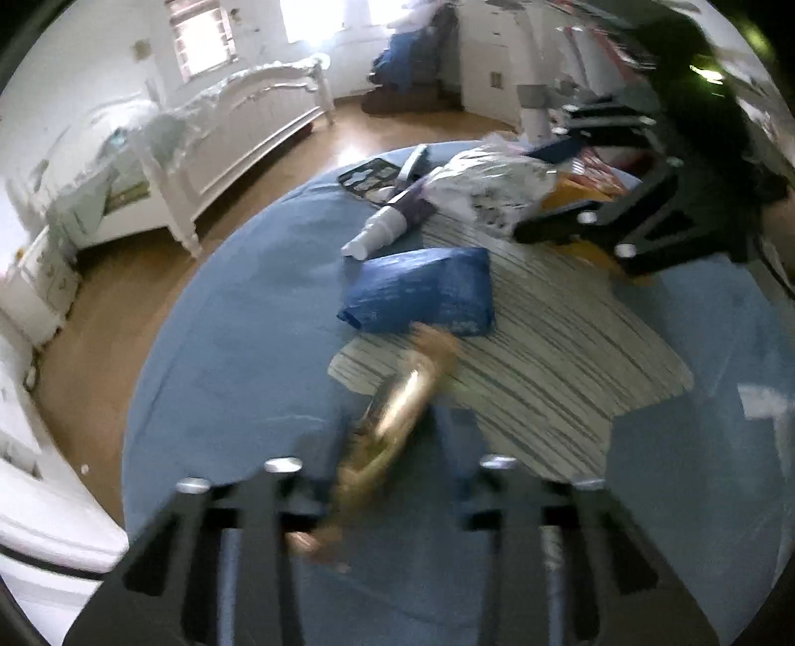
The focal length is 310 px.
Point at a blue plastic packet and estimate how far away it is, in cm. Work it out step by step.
Location: (442, 288)
Endpoints: (347, 291), (492, 291)
Size in pixels = 492 - 347 = 145 px
Physical size ≈ 7.0 cm
Depth = focal length * physical size / size in pixels = 310 * 7.0 / 145 = 15.0 cm
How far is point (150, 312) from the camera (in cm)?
103.8
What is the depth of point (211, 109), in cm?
95.1
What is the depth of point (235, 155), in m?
1.30
